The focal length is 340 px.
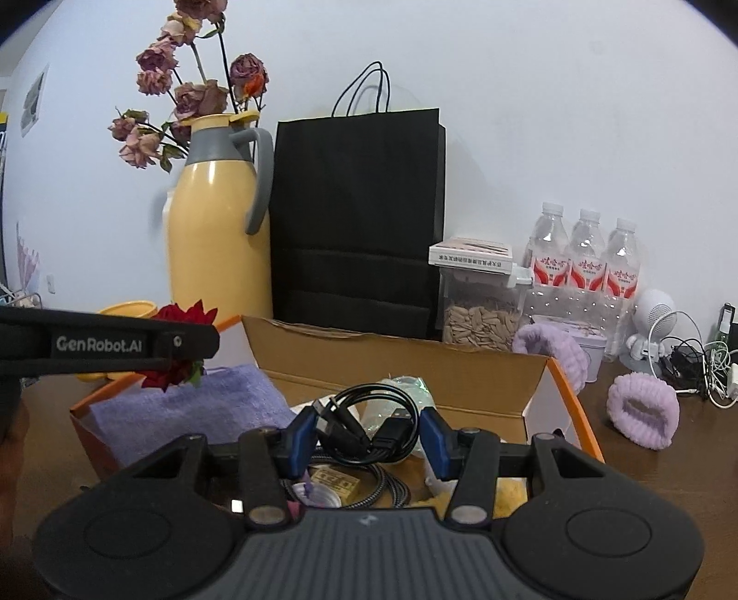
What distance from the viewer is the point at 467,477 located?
7.0cm

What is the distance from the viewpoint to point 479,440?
8.9 cm

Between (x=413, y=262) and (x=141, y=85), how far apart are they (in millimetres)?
572

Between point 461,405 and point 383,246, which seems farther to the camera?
point 383,246

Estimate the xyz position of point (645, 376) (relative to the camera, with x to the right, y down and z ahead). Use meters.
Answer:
(0.289, 0.046, 0.272)

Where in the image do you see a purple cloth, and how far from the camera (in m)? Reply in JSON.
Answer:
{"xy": [185, 406], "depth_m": 0.209}

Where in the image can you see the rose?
[185, 316]

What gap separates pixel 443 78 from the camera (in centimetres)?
43.5

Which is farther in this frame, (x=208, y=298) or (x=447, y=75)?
(x=447, y=75)

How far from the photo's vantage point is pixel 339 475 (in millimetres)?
215

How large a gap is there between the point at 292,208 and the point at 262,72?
0.214m

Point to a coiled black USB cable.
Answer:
(360, 411)

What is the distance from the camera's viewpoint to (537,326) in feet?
1.124

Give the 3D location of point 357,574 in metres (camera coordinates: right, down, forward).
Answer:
(-0.002, 0.036, 0.042)

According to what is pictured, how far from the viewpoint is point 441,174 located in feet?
1.361

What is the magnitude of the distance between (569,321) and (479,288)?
0.157 metres

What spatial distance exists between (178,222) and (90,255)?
2.896 ft

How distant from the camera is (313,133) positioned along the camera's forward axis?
440 mm

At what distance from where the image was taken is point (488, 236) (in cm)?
50.6

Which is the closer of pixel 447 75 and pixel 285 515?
pixel 285 515
